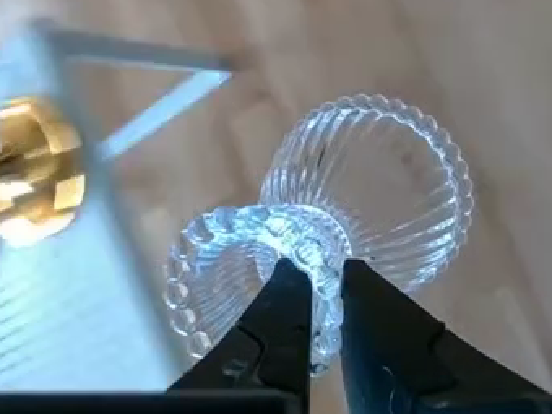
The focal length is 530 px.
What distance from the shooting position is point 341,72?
1.068 feet

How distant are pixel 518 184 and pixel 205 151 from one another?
211 mm

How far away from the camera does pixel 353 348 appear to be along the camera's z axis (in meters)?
0.083

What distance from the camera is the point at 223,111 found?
0.373 meters

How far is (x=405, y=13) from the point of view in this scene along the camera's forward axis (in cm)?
30.2

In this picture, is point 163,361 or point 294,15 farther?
point 294,15

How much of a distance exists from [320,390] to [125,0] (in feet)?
1.064

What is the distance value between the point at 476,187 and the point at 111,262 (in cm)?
19.9

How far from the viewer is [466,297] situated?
0.307 m

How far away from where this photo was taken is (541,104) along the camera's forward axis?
0.897ft

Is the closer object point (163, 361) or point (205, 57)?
point (163, 361)

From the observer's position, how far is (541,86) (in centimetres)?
27.2

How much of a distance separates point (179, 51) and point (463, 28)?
0.554 feet

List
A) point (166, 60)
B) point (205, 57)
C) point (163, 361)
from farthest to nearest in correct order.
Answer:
point (205, 57)
point (166, 60)
point (163, 361)

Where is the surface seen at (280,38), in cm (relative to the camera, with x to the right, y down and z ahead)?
(0.3, -11.0, 34.3)

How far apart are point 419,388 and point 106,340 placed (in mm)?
202

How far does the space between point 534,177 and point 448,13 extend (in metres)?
0.101

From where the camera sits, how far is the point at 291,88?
344 millimetres

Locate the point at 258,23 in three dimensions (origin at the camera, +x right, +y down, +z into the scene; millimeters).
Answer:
(-11, -122, 349)

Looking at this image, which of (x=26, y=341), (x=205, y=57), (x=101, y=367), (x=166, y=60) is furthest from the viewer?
(x=205, y=57)

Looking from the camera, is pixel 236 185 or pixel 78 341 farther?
pixel 236 185

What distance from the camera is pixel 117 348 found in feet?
0.763

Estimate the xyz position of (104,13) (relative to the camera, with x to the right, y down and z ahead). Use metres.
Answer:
(-0.136, -0.154, 0.416)
